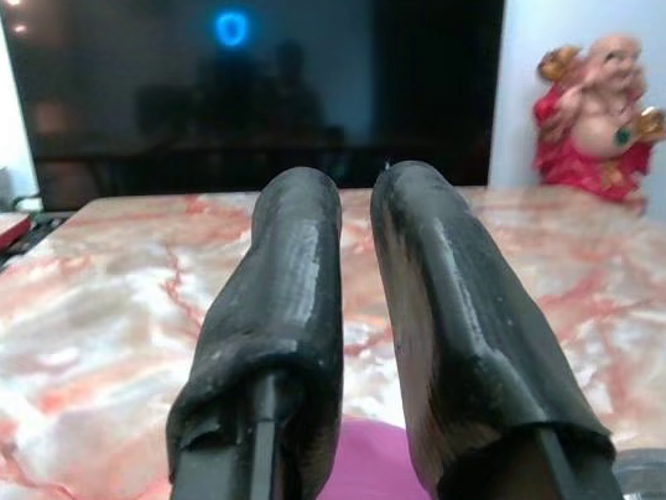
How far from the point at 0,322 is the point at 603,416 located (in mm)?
510

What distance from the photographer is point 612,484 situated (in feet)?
0.214

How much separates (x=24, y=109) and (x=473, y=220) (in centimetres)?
120.6

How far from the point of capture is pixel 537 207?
2.728ft

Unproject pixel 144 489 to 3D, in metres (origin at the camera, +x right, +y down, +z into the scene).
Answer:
(-0.105, 0.134, 0.281)

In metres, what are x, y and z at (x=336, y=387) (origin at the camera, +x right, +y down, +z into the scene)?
(0.000, 0.021, 0.075)

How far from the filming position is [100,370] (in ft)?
1.283

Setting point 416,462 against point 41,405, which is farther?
point 41,405

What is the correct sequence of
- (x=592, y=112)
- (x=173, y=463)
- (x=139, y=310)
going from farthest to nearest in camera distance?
1. (x=592, y=112)
2. (x=139, y=310)
3. (x=173, y=463)

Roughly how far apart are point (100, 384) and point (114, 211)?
1.699 ft

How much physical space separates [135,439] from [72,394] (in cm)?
7.9

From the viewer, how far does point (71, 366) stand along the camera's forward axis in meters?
0.398

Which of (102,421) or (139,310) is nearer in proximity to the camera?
(102,421)

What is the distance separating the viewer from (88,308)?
49.2cm

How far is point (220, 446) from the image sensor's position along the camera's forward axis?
0.231 feet

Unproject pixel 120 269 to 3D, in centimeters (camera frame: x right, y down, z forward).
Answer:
(-24.5, 2.2, 58.4)

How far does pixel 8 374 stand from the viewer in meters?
0.389

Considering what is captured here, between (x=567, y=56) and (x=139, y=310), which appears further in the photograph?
(x=567, y=56)

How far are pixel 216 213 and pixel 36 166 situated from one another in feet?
1.823

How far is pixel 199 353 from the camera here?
81mm

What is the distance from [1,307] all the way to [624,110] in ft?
3.767

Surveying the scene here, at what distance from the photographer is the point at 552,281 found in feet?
1.732

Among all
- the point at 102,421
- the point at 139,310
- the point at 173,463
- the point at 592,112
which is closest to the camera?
the point at 173,463
